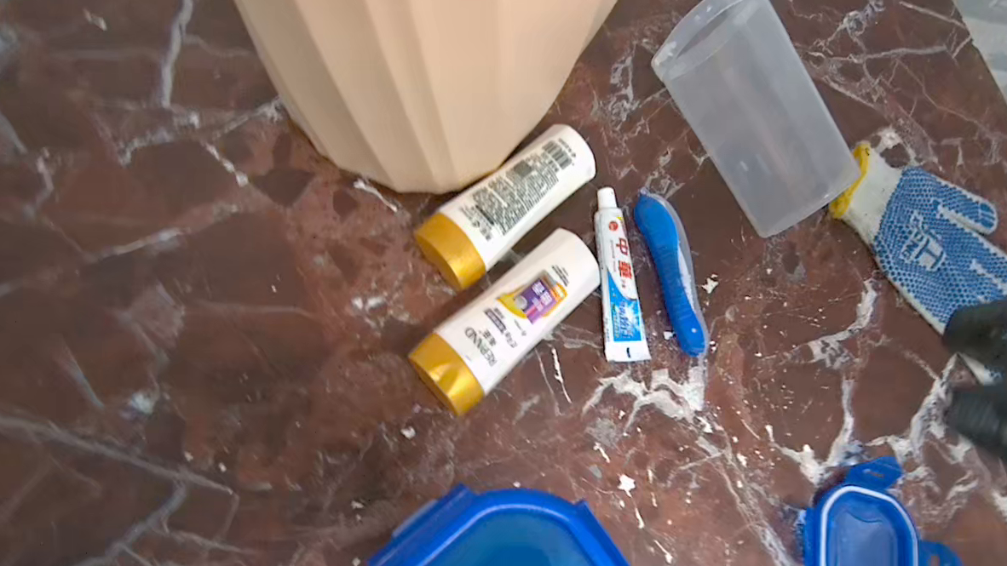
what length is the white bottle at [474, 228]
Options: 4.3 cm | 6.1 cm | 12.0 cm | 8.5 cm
12.0 cm
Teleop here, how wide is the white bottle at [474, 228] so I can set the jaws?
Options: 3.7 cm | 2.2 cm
3.7 cm
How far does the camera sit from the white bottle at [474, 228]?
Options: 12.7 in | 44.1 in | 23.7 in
12.7 in
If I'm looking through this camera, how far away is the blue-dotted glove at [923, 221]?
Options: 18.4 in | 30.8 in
18.4 in
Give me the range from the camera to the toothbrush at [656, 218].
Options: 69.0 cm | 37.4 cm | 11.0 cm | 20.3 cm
37.4 cm
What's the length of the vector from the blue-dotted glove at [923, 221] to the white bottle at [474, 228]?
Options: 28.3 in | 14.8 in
14.8 in
